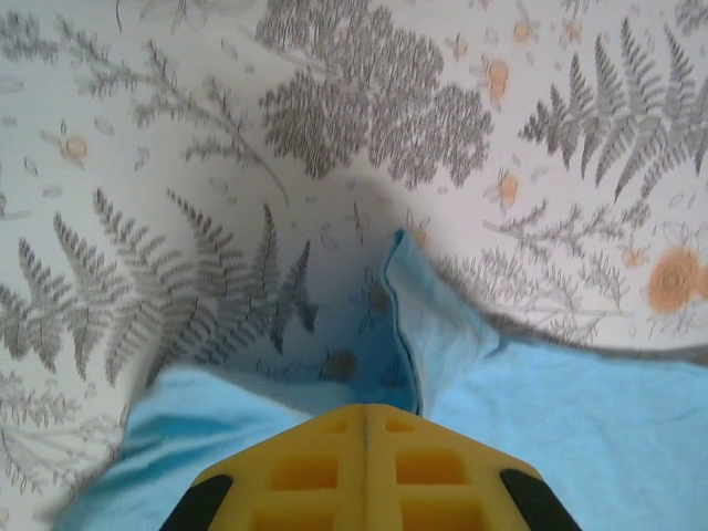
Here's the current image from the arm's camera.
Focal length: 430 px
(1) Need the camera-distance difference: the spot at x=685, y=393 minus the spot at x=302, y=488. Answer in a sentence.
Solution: Taking the spot at x=302, y=488 as the reference, the spot at x=685, y=393 is farther away by 250 mm.
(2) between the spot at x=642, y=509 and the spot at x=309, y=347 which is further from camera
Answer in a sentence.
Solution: Between the spot at x=642, y=509 and the spot at x=309, y=347, the greater distance from the camera belongs to the spot at x=642, y=509.
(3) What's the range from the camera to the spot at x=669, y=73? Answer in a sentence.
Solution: The depth at the spot at x=669, y=73 is 255 mm.
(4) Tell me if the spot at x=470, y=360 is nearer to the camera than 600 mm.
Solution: Yep
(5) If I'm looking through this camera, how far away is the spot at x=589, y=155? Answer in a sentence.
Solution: The depth of the spot at x=589, y=155 is 252 mm.
